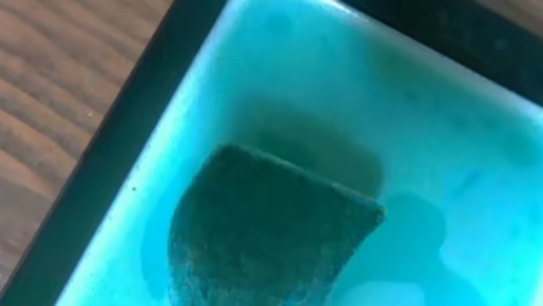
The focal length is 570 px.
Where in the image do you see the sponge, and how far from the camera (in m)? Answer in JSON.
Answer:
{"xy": [271, 303], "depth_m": 0.185}

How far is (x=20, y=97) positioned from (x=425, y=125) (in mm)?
157

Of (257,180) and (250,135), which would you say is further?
(250,135)

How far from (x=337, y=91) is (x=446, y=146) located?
50mm

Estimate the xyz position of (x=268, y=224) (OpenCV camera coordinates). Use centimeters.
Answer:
(-0.1, 2.3, 18.8)

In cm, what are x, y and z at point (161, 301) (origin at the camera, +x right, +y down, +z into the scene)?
(-3.9, 5.3, 21.1)

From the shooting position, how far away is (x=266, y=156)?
0.191m

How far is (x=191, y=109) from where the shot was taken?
22.3 cm

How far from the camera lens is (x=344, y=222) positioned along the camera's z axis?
0.191m

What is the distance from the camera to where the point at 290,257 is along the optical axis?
187 millimetres

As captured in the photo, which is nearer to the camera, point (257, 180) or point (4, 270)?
point (257, 180)

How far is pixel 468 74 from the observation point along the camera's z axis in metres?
0.231

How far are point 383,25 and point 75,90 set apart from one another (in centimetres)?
12.4

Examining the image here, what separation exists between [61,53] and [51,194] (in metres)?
0.054

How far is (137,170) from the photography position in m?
0.217

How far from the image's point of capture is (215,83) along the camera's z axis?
22.5 centimetres

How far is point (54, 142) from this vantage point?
0.222 metres
